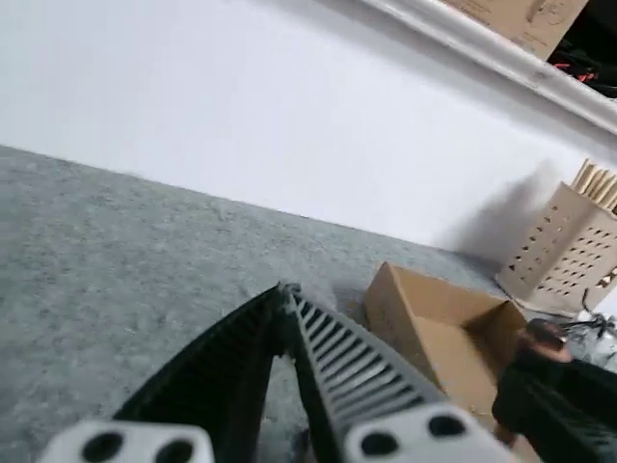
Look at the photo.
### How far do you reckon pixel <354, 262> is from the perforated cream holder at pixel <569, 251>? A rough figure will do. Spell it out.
Two hundred seventy-six millimetres.

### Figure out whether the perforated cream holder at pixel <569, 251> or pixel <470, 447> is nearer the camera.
Pixel <470, 447>.

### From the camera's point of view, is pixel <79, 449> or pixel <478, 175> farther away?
Pixel <478, 175>.

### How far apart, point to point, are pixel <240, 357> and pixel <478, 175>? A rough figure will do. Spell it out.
Five hundred thirty-three millimetres.

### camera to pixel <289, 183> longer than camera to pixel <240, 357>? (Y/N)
Y.

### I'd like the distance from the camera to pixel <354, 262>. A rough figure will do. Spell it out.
Four hundred eighty-two millimetres.

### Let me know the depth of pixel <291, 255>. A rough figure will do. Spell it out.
Four hundred forty-three millimetres.

